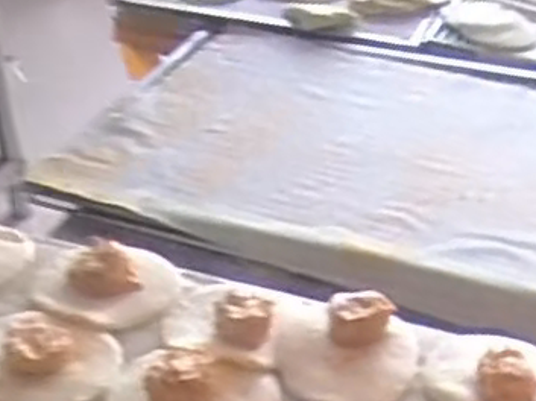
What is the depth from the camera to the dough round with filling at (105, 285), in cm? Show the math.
Edges: (47, 264), (170, 305)
True size parallel to the image plane: about 9.4 cm
Apparent size = sqrt((170 - 47)^2 + (305 - 264)^2) = 130 px
Focal length: about 980 px
Depth = focal length * true size / apparent size = 980 * 9.4 / 130 = 70.9 cm
